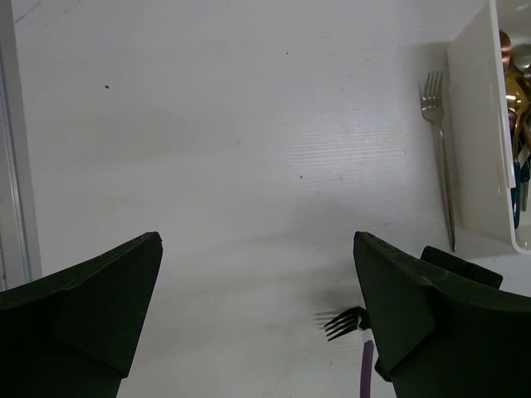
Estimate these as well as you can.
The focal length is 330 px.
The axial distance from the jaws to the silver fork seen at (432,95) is 28.1 cm.
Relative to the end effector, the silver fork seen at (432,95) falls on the right.
